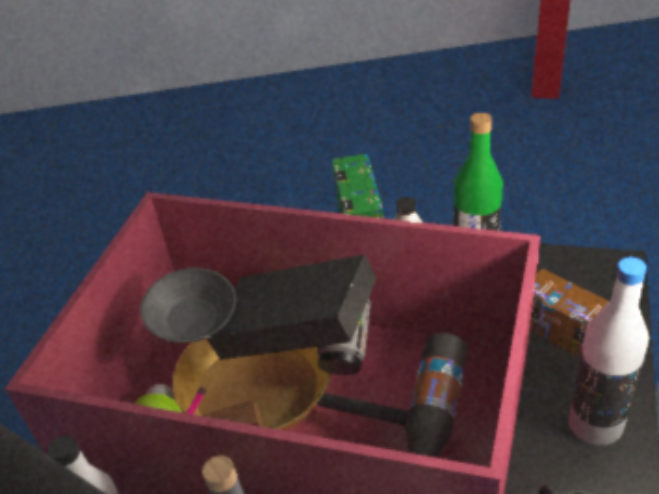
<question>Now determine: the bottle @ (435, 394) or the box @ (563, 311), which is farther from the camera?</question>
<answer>The box.</answer>
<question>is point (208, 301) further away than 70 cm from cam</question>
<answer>Yes.</answer>
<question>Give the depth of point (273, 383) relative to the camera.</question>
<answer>121.6 cm.</answer>
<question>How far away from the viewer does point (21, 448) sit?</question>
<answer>37.0 cm.</answer>
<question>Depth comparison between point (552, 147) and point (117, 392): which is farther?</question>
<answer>Point (552, 147).</answer>
